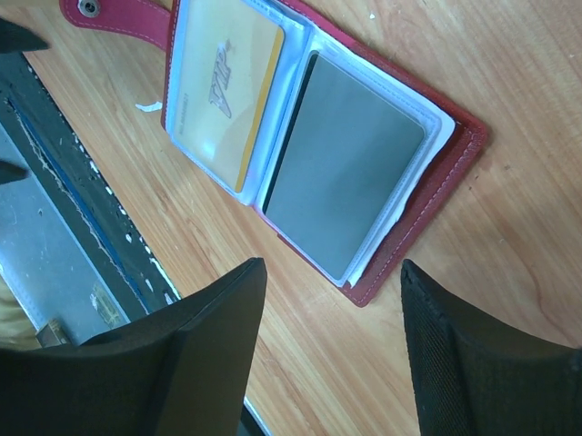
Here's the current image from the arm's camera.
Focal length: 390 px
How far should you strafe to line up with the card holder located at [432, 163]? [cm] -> right: 3.7 cm
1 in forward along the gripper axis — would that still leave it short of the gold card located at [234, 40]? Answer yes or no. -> yes
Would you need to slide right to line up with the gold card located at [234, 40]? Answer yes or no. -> no
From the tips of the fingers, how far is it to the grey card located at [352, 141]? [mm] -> about 49 mm
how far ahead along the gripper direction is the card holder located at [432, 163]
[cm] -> about 2.2 cm
